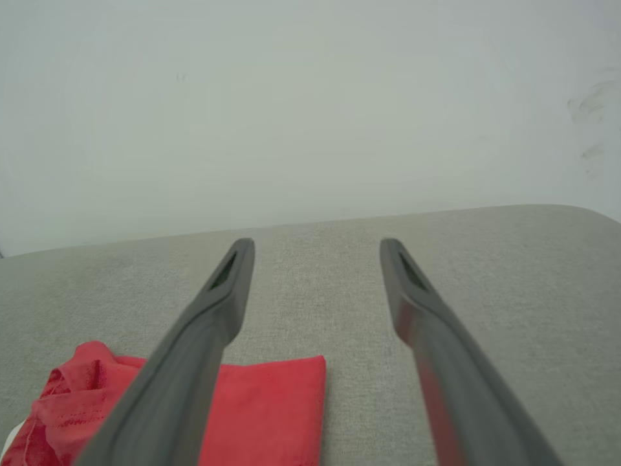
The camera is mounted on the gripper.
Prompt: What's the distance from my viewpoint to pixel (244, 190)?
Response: I'd say 682 mm.

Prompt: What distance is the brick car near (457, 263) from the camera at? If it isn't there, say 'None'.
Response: None

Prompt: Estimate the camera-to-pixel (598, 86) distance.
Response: The depth is 530 mm.

